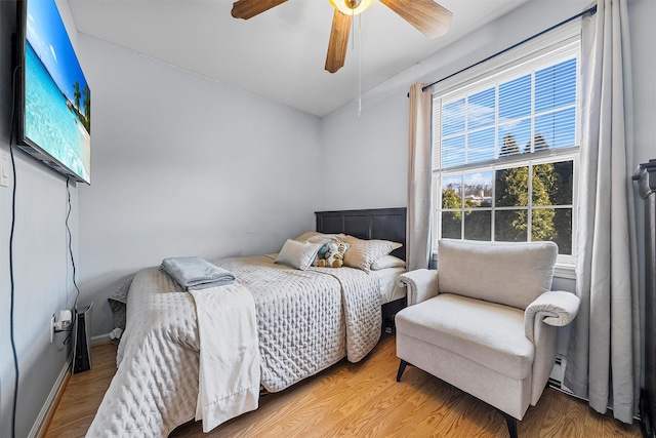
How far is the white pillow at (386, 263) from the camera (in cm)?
238.1
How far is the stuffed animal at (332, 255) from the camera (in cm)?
241.9
